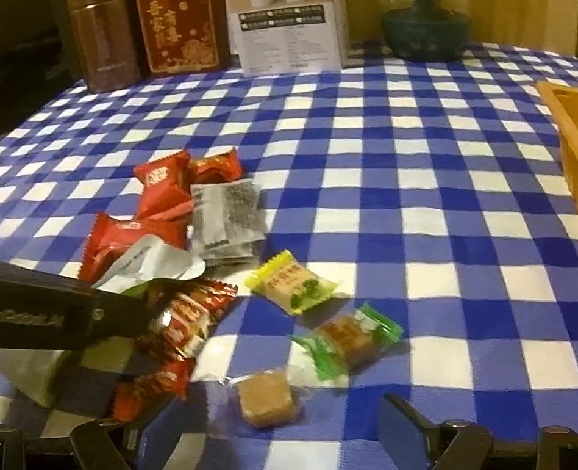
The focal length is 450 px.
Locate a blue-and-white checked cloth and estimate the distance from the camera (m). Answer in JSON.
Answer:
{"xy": [402, 163], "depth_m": 0.346}

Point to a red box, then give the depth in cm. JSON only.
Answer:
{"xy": [175, 19], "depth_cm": 58.4}

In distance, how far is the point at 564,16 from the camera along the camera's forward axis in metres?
0.591

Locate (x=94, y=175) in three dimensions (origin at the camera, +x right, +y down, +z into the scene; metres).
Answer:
(-0.179, -0.059, 0.396)

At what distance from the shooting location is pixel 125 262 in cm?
22.9

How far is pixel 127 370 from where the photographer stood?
0.206 meters

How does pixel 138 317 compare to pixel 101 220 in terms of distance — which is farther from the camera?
pixel 101 220

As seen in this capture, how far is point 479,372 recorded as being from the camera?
182 mm

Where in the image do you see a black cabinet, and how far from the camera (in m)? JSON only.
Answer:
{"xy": [5, 33], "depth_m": 0.764}

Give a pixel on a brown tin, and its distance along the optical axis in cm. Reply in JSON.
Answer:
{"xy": [103, 28], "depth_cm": 58.1}

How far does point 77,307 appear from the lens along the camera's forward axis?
13.4cm

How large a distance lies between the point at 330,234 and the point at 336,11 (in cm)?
38.5

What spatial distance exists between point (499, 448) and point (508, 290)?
0.160m

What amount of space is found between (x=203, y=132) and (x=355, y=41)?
36.3 cm

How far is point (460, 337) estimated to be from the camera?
0.656 feet

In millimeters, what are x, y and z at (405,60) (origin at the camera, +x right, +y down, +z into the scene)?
(160, -243, 586)

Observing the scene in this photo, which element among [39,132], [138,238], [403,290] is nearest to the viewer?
[403,290]

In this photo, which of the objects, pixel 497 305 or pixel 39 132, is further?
pixel 39 132

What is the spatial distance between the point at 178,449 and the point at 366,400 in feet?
0.264

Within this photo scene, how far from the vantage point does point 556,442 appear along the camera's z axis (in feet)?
0.240

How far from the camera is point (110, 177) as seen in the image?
0.387m

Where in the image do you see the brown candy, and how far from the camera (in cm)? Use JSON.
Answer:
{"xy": [267, 397], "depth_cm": 17.4}

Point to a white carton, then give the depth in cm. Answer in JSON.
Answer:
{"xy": [288, 7], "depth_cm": 52.7}
